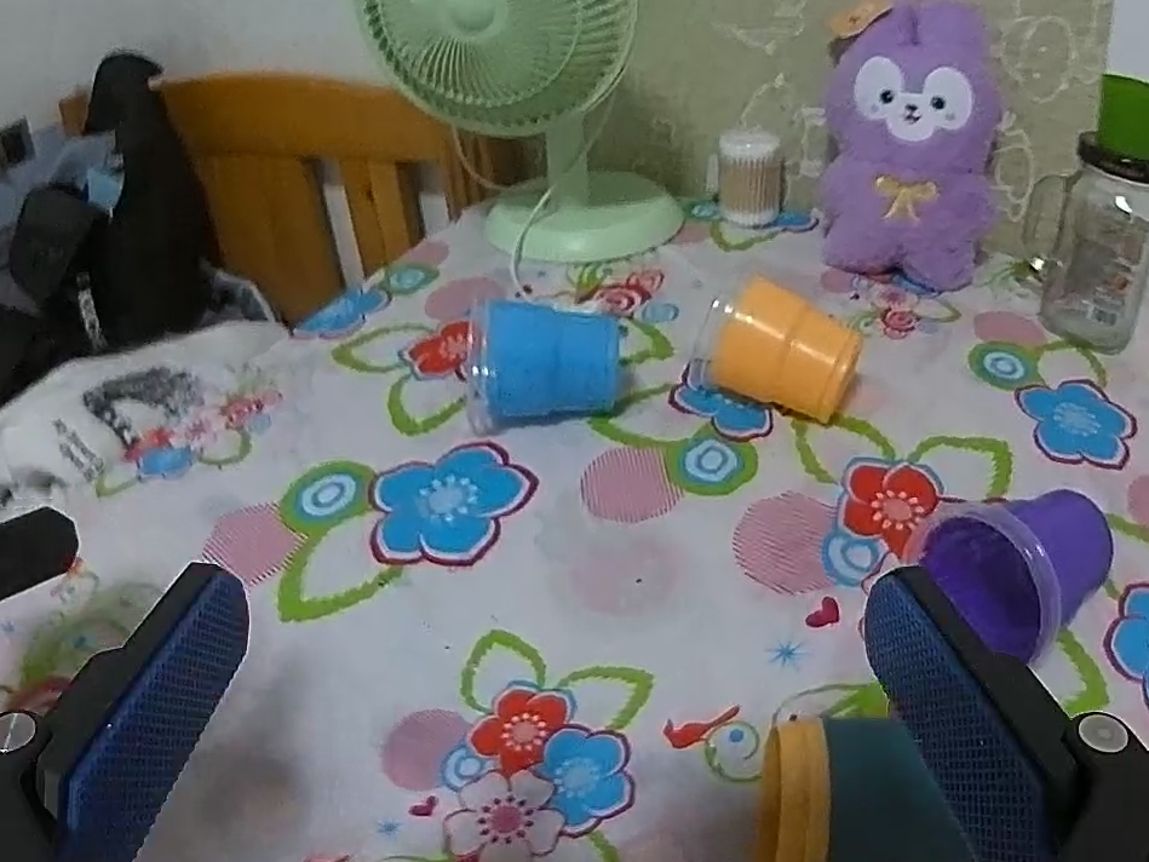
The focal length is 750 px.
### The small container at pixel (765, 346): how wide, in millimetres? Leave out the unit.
62

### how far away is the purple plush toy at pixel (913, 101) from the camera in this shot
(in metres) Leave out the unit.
0.476

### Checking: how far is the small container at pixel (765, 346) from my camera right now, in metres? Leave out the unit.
0.382

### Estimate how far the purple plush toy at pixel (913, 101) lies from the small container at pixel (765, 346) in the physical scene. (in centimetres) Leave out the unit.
25.4

